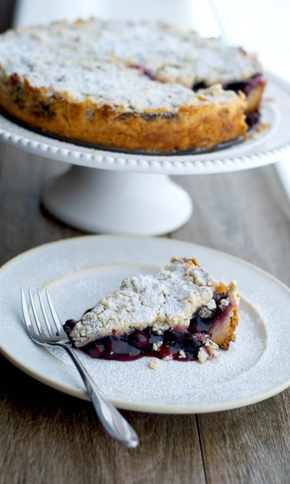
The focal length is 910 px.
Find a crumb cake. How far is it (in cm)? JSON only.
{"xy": [161, 316], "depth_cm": 60.7}
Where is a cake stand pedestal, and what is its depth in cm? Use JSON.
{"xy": [117, 201], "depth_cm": 85.1}
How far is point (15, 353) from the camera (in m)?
0.576
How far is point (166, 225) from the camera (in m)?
0.851
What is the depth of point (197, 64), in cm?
88.8
